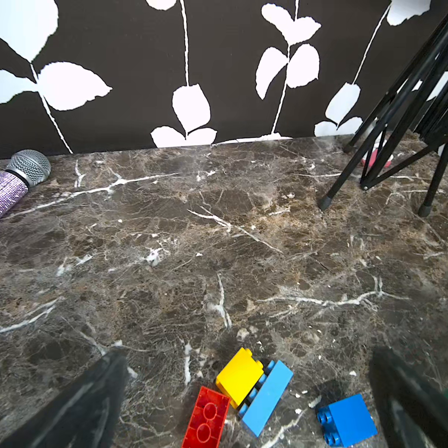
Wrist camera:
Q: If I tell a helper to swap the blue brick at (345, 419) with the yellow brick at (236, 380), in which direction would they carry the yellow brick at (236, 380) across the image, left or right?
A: right
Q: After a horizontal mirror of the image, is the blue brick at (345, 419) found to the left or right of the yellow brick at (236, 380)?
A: left
